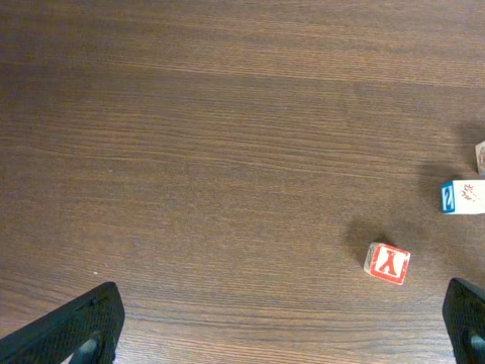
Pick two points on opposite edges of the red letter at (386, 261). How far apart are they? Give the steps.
Actual size ≈ 3.1 cm
Opposite edges: (381, 278), (392, 246)
Size in the image = √((392 − 381)² + (278 − 246)²) = 34 px
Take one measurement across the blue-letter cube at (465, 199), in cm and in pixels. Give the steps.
Actual size ≈ 3.1 cm
Opposite edges: (465, 180), (465, 213)
Size in the image = 213 − 180 = 33 px
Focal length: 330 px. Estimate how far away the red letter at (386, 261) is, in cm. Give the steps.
Depth = focal length × actual size / size in the image = 330 × 3.1 / 34 = 30.1 cm
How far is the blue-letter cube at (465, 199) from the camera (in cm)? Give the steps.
Depth = focal length × actual size / size in the image = 330 × 3.1 / 33 = 31.0 cm
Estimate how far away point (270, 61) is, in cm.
36.6
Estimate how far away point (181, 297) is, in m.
0.330
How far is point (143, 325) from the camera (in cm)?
32.8
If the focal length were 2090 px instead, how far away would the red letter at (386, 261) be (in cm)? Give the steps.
Depth = focal length × actual size / size in the image = 2090 × 3.1 / 34 = 190.6 cm
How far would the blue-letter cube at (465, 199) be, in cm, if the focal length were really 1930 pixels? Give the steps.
Depth = focal length × actual size / size in the image = 1930 × 3.1 / 33 = 181.3 cm
